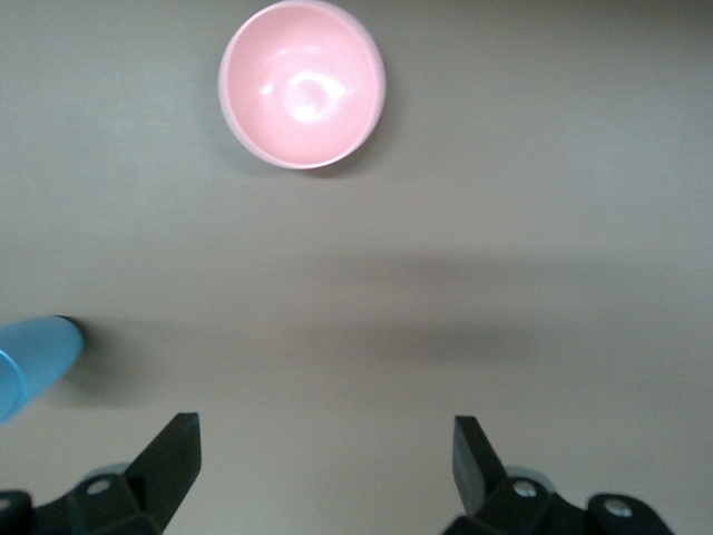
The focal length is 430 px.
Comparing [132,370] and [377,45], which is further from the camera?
[132,370]

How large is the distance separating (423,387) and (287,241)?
22.0cm

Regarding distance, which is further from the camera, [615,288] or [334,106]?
[615,288]

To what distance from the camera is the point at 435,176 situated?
1.438 feet

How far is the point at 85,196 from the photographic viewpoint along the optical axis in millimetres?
430

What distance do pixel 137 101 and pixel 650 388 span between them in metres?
0.631

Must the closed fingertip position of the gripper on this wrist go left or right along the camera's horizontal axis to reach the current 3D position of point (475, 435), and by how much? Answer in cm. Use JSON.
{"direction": "right", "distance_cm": 4.6}

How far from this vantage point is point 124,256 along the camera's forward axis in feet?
1.454

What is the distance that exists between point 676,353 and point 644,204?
7.02 inches

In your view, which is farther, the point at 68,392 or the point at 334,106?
the point at 68,392

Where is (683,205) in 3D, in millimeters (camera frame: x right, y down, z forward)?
(344, -68, 453)

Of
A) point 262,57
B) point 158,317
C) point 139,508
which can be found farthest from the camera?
point 158,317

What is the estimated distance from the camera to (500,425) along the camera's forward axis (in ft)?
1.622

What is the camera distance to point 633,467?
0.511 meters

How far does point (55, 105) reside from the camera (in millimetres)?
413

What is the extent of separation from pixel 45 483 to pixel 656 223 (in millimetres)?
737

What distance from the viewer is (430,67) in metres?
0.418

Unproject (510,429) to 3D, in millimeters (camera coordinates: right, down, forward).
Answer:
(175, 185, 496)

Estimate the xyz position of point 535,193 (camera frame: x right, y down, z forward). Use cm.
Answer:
(18.2, -7.9, 44.5)

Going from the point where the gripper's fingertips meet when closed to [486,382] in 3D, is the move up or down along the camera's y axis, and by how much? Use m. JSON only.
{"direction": "down", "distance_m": 0.068}

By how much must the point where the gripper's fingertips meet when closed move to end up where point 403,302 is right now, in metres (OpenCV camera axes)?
(0.058, -0.024, 0.299)

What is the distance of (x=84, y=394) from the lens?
18.50 inches

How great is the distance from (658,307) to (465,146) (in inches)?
11.12

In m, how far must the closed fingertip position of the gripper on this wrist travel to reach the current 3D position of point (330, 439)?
0.354

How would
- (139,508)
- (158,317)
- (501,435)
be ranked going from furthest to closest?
(501,435), (158,317), (139,508)

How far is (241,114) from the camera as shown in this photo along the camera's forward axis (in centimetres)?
37.7

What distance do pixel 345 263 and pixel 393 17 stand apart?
243 mm
